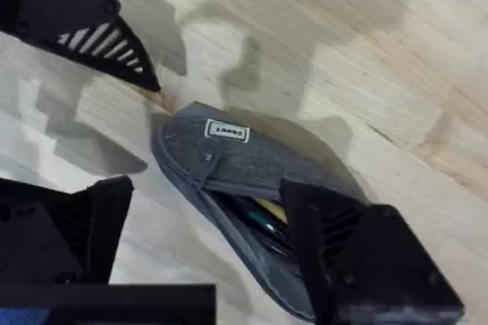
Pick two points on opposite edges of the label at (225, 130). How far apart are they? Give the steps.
Real size ≈ 3.7 cm
Edge pixels: (205, 127), (249, 134)
Size in the image = √((249 − 205)² + (134 − 127)²) = 45 px
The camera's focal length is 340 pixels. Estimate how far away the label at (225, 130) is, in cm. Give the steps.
Distance from the camera = focal length × real size ÷ size in the image = 340 × 3.7 ÷ 45 = 28.0 cm
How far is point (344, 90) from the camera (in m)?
0.303
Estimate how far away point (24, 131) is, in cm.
35.2
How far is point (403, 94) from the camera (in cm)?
29.8
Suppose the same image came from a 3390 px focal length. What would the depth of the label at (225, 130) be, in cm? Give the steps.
Distance from the camera = focal length × real size ÷ size in the image = 3390 × 3.7 ÷ 45 = 278.7 cm
